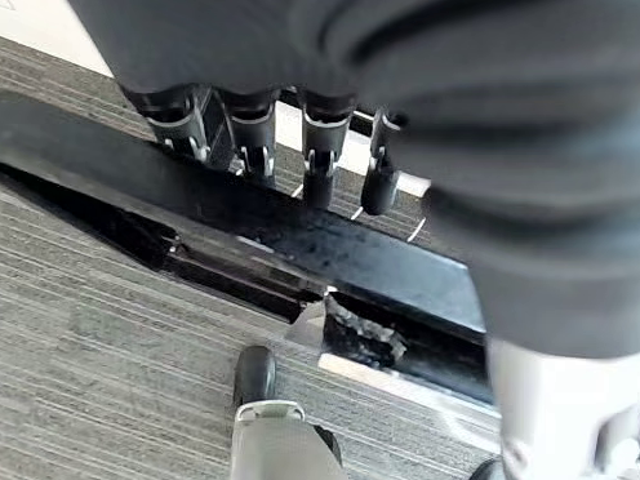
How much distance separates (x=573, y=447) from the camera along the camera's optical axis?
0.262ft

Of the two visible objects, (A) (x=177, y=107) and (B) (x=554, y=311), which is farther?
(A) (x=177, y=107)

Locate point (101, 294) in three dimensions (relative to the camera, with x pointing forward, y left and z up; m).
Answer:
(0.651, 0.362, -0.091)

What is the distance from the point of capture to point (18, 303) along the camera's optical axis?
0.635 m

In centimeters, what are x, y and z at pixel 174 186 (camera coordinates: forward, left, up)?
(9.9, 3.5, 1.3)

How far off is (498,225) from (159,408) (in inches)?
27.22

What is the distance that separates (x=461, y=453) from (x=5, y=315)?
2.607 feet

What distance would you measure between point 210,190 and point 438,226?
0.058m

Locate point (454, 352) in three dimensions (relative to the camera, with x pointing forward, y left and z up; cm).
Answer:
(10.0, -3.5, -2.9)

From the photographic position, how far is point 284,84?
0.079 metres

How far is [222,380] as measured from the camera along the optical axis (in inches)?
25.24

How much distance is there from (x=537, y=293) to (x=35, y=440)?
0.783m

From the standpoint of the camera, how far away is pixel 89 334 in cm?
63.5

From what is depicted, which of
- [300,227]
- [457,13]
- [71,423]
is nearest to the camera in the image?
[457,13]

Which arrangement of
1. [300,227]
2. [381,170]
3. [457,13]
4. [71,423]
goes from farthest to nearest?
1. [71,423]
2. [381,170]
3. [300,227]
4. [457,13]

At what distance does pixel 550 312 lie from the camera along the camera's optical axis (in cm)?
6.3

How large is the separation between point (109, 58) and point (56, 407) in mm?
714

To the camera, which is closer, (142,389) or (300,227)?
(300,227)

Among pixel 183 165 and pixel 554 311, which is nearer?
pixel 554 311

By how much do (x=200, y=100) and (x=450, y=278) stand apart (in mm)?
81

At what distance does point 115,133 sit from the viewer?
10.6 cm

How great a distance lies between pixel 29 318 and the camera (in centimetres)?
63.2

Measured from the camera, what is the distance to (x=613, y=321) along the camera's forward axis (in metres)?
0.061
